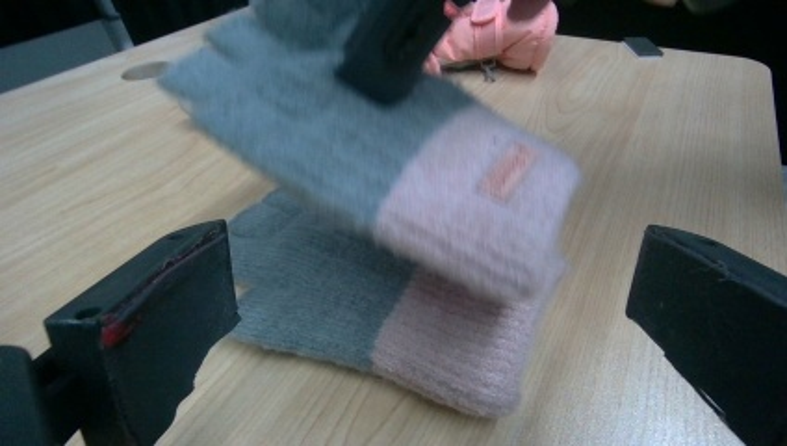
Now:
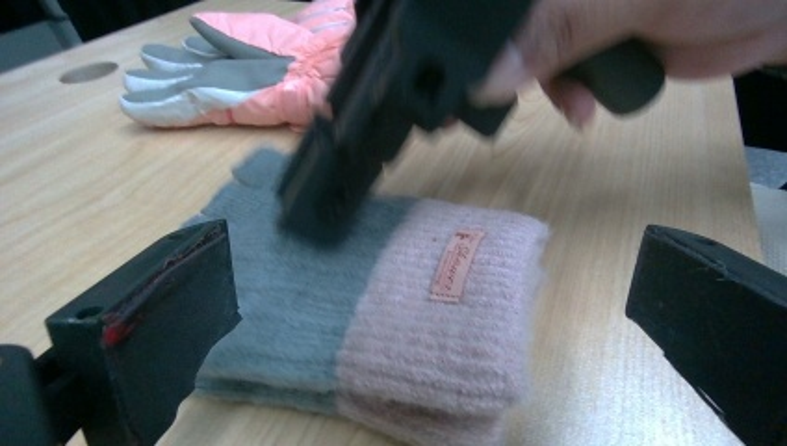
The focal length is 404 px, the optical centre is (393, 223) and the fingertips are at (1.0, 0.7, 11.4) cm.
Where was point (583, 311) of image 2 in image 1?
[611, 314]
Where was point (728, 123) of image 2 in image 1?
[765, 120]
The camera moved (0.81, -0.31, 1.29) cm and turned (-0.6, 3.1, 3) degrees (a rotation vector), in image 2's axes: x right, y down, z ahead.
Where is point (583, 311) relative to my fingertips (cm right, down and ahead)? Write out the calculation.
Match in image 1: (611, 314)
Lens distortion: small
With the camera's turn undone = (611, 314) rotated by (0.6, -3.1, -3) degrees = (587, 297)
Disparity in y = 297 - 311 = -14 px
Pixels from centre = 297 - 223 = 74 px
Depth = (focal length · move down - pixels from centre · move ahead) / disparity = (404 · (-0.31) - 74 · 1.29) / (-14) = (-125.24 - 95.46) / (-14) = -220.7 / (-14) = 15.8 cm
Right of the camera = (x - centre x) · depth / focal length = (583 - 393) · 15.8 / 404 = 7.4 cm
Down from the camera = (y - centre y) · depth / focal length = (311 - 223) · 15.8 / 404 = 3.4 cm
Offset = (right, down, depth) - fingertips = (7.4, 3.4, 15.8) - (1.0, 0.7, 11.4) = (6.4, 2.7, 4.4) cm
Between the fingers? no
